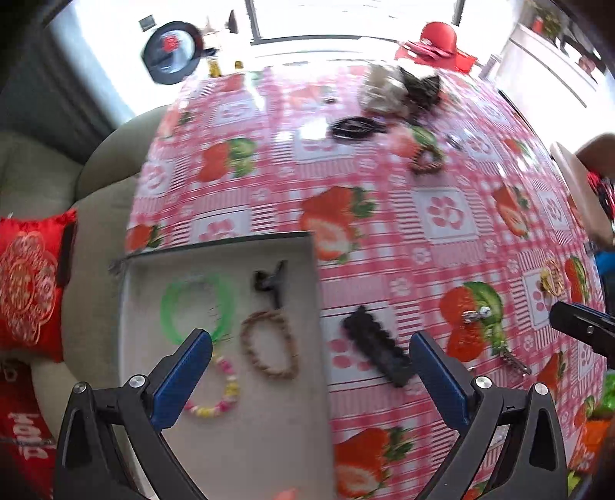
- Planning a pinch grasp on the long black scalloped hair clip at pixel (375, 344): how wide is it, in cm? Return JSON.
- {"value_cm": 2.9}
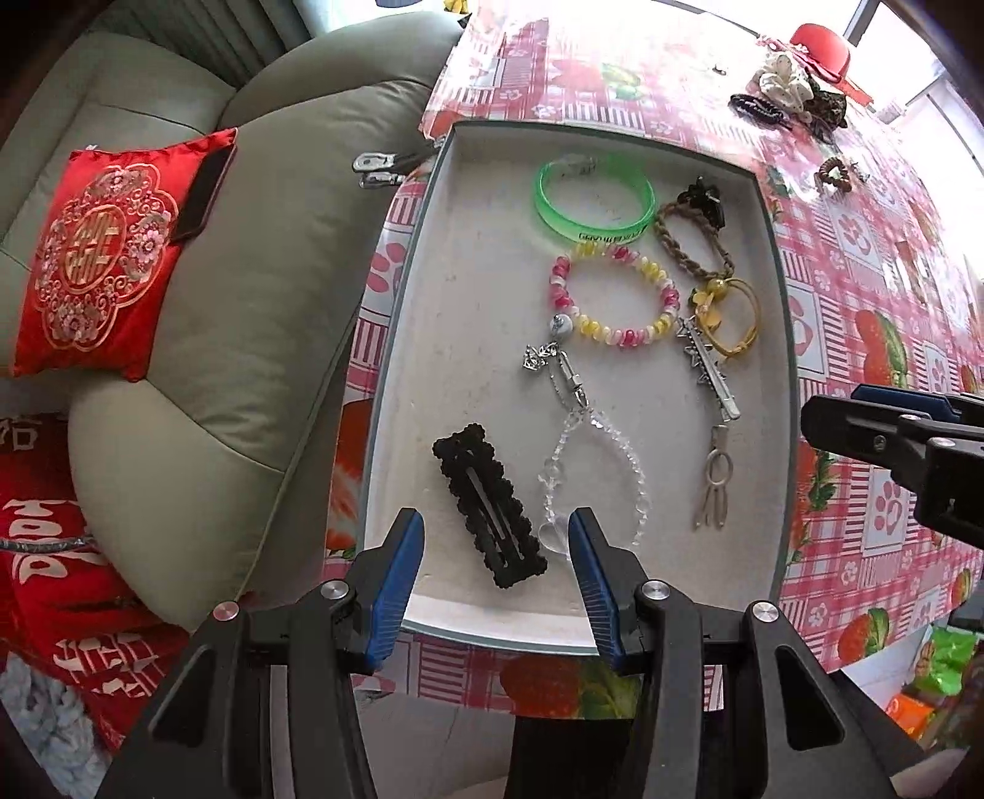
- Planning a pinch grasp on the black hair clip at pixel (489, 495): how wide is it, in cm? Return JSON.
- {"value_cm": 2.7}
